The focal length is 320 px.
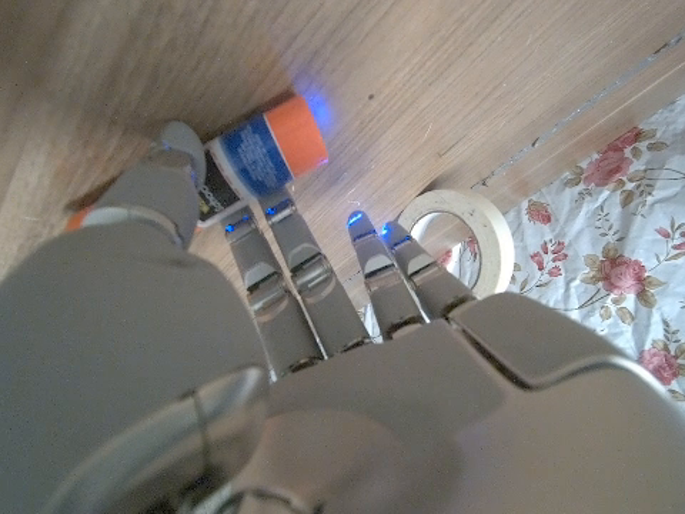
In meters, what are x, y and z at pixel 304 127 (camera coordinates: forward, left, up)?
(0.120, 0.014, 0.044)

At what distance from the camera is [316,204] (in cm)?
22.5

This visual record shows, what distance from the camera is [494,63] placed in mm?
185

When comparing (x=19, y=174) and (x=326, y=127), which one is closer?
(x=19, y=174)

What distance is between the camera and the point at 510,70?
0.652 feet

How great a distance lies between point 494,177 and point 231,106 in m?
0.325

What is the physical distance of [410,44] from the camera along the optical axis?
0.144 metres

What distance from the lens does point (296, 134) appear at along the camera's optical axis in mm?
120

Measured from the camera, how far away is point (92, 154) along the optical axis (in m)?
0.118

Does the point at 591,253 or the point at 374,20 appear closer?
the point at 374,20

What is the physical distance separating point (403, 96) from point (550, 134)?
24.7cm

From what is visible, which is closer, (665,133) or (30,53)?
(30,53)

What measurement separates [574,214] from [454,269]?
8.34 inches

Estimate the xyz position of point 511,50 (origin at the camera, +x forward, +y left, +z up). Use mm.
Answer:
(182, -96, 107)

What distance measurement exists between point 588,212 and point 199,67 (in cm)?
59.0

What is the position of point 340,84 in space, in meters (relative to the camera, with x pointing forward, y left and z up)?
(0.144, 0.001, 0.071)

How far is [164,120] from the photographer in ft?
0.392

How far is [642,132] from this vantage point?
1.569 feet

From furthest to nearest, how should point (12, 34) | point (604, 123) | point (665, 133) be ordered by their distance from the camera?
point (665, 133) → point (604, 123) → point (12, 34)

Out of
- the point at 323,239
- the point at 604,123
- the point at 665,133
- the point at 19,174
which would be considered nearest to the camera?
the point at 19,174

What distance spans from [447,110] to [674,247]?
0.467 metres

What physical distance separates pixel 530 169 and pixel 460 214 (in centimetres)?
20.7

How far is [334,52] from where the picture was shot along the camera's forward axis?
129mm
